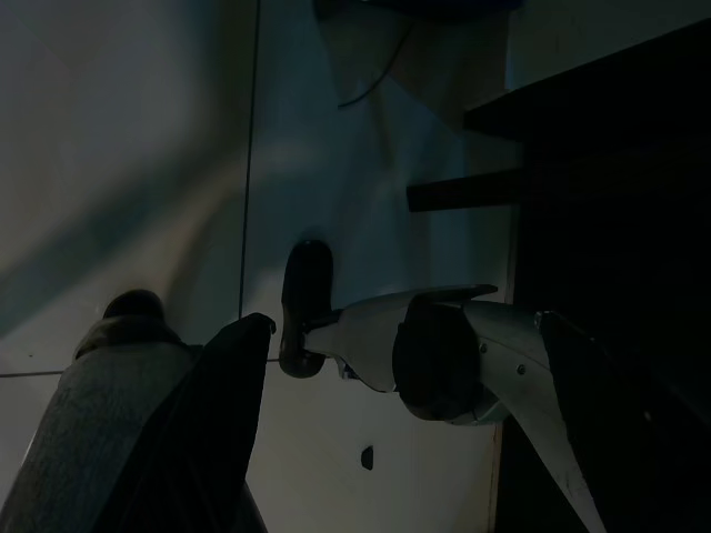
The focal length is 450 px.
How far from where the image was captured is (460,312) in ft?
0.994

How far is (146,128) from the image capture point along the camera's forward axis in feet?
1.692

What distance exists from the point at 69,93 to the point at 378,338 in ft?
1.375

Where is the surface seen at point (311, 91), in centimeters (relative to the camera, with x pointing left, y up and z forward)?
(6.5, 23.2, 60.3)

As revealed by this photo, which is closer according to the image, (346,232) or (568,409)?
(568,409)

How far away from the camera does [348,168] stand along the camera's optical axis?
2.119ft

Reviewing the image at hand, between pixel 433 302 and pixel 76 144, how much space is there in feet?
1.396

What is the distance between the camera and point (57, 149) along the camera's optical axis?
0.480 m

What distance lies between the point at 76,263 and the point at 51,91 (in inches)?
7.22

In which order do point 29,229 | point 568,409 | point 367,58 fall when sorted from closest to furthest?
point 568,409 → point 29,229 → point 367,58

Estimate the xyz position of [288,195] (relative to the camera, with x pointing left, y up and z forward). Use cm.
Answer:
(9.7, 9.4, 60.9)

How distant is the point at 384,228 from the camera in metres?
0.690

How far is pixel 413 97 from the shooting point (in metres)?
0.687

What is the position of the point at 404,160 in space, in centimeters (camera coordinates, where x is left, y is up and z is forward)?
(-6.8, 16.1, 69.5)

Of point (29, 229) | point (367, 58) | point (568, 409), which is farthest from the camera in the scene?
point (367, 58)

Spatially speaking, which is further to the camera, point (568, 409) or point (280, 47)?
point (280, 47)

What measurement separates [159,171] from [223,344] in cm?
49.8

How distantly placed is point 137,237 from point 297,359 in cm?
25.1

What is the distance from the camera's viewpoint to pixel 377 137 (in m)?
0.663

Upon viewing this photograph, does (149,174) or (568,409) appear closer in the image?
(568,409)

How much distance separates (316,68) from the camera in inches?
23.67

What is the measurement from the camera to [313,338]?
21.63 inches

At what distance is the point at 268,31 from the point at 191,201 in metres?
0.233
